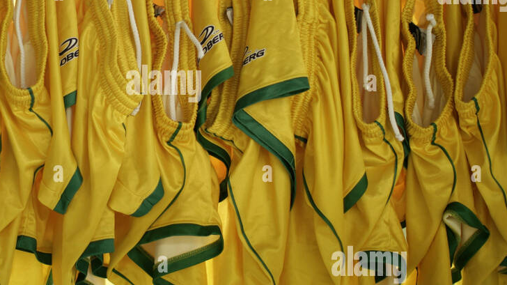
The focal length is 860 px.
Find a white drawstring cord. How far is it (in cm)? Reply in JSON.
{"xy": [384, 72], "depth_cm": 90.9}
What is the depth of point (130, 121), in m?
0.86
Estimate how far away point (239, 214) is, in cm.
87.4
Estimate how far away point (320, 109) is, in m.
0.90
